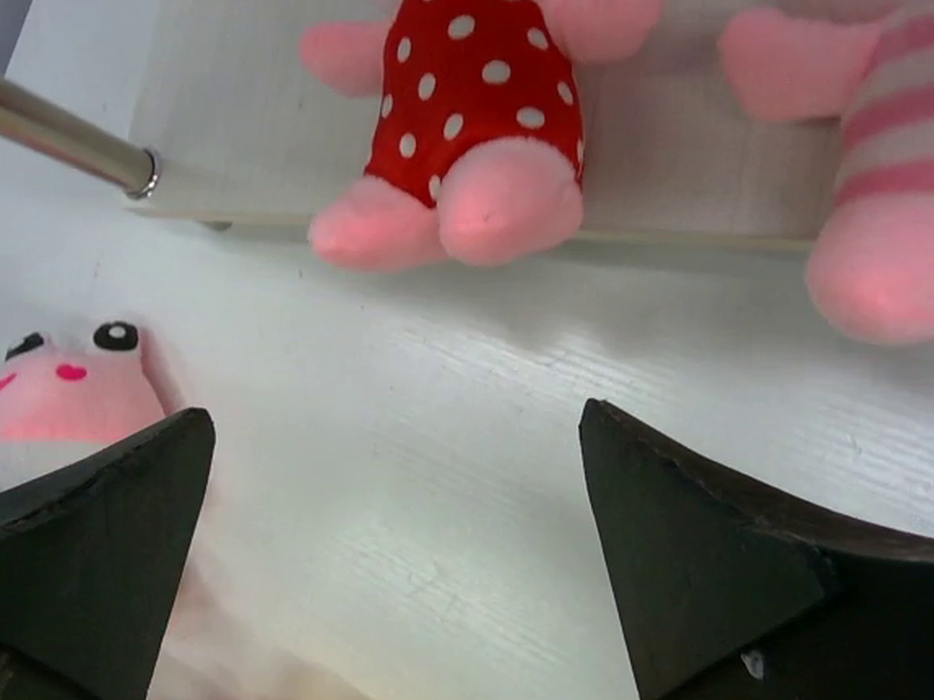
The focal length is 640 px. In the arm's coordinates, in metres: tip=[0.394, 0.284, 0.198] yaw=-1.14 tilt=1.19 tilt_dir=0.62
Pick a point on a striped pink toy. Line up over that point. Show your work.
Striped pink toy: at (853, 62)
Where the gripper would land: (563, 464)
Error right in the picture ≈ 0.112 m
Error up in the picture ≈ 0.094 m
Picture right, in the arm's axes = (cos(yaw), sin(yaw)) = (cos(-1.14), sin(-1.14)) = (0.418, -0.909)
Picture up, in the arm's axes = (-sin(yaw), cos(yaw)) = (0.909, 0.418)
Move = error right × picture right + error up × picture up = 0.112 × (0.418, -0.909) + 0.094 × (0.909, 0.418) = (0.132, -0.063) m
Goal = tip + move = (0.394, 0.284) + (0.132, -0.063) = (0.526, 0.221) m
Length of the move = √(0.132² + (-0.063)²) = 0.146 m
Lined up before moving (within 0.02 m)? 0.146 ≥ 0.02, so no
